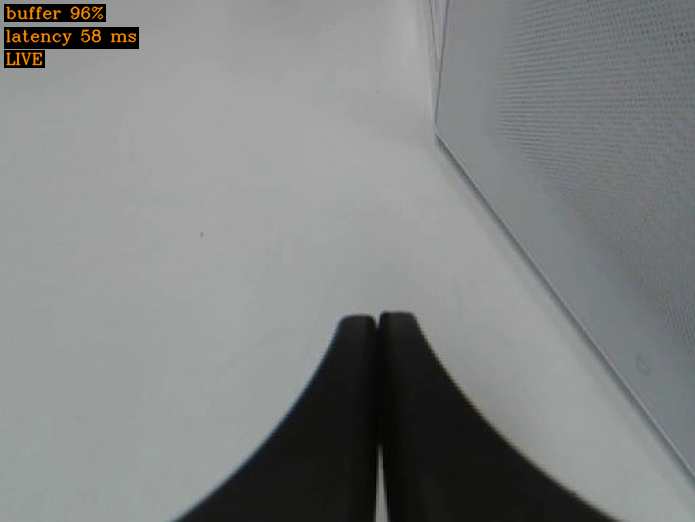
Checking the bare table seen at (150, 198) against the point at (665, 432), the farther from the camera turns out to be the bare table seen at (150, 198).
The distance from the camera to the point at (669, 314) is 26.7 cm.
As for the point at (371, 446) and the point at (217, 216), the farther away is the point at (217, 216).
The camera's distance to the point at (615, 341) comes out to 31.8 cm.
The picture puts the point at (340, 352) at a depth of 10.4 cm.
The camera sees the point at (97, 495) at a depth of 32.5 cm.
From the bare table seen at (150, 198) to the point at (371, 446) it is 35.4 cm.
